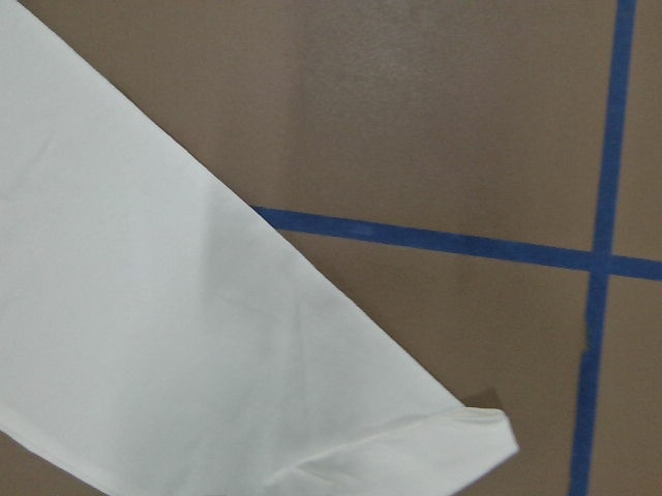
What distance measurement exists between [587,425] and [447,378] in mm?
73

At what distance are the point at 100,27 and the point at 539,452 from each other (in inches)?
12.35

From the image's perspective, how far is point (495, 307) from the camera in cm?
24.2

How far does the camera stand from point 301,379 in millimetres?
241

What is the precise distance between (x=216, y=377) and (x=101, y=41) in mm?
185

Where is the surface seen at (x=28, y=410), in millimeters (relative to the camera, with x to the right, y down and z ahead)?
(-154, 83, 241)

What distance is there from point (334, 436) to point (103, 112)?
204 millimetres

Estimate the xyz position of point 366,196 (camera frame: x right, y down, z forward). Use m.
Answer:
(0.018, -0.025, 0.245)

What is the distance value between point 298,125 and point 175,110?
0.211 ft

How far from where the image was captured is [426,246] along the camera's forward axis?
0.799ft

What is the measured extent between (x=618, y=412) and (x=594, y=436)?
0.67 inches

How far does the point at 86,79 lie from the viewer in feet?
0.82

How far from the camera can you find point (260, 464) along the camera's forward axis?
239mm

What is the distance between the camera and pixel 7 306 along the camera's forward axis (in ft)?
0.80

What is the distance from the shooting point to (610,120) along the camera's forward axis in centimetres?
24.5

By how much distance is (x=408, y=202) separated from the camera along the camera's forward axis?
0.24 meters

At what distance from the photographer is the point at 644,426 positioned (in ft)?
0.78

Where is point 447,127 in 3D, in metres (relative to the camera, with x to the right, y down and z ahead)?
(0.059, -0.061, 0.246)
